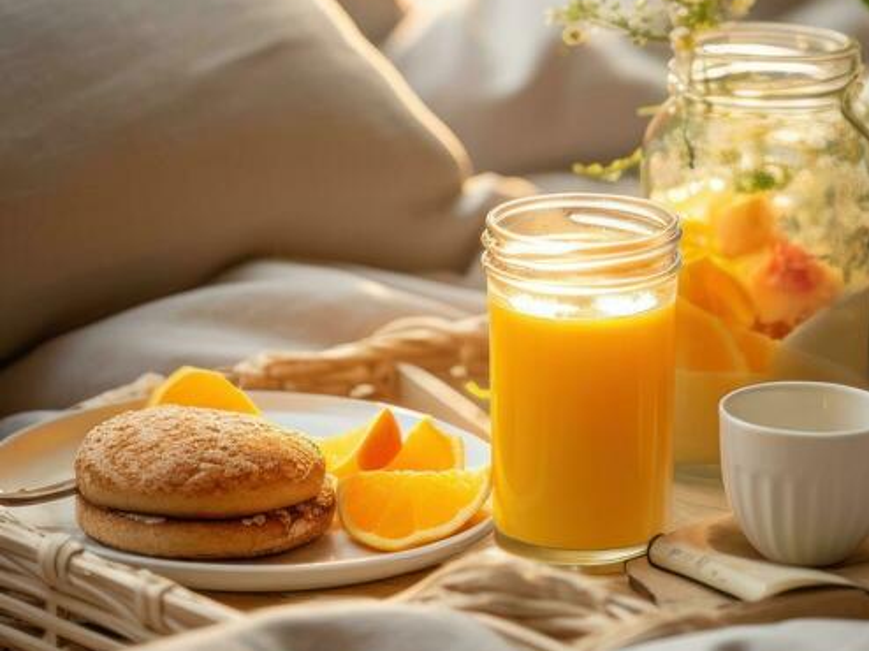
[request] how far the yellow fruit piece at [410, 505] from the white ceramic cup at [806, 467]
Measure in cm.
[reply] 16.2
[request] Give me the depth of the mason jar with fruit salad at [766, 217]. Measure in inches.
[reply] 54.2
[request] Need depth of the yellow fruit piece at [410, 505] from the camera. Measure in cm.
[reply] 132.9
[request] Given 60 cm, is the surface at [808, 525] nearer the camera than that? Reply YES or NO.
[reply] NO.
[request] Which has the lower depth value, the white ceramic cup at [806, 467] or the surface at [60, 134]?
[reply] white ceramic cup at [806, 467]
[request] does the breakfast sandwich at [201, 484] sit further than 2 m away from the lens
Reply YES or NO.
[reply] NO.
